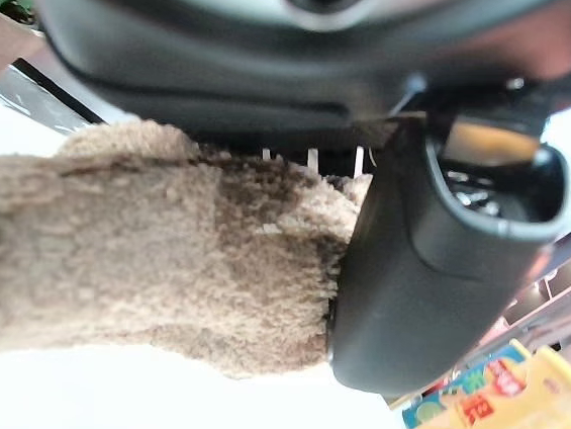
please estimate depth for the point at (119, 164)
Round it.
3in

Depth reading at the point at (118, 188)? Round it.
3in

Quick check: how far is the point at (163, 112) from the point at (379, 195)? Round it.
2in

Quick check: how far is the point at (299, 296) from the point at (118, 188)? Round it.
2in

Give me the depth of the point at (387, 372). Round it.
3in

